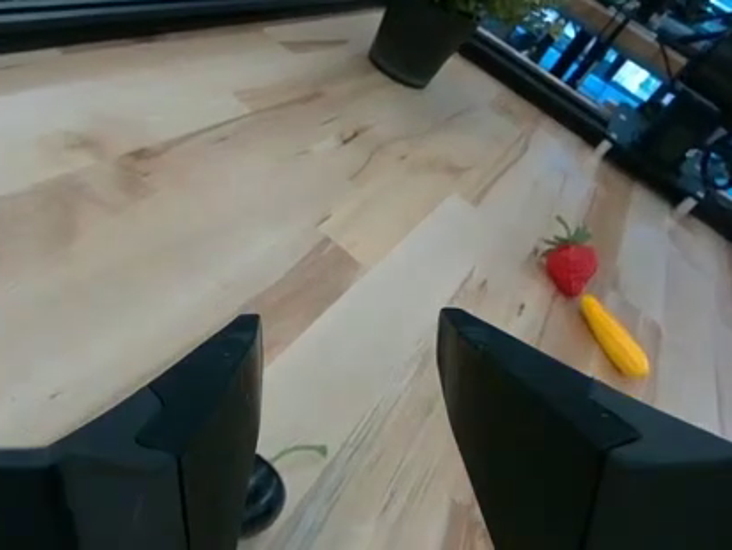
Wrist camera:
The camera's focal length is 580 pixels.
Is the red strawberry still farther away than 6 inches along the line the tool tip is pointing? Return JSON.
Answer:
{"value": true}
If you want to line up with the red strawberry, is it a left or a right move? Return JSON.
Answer:
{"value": "right"}
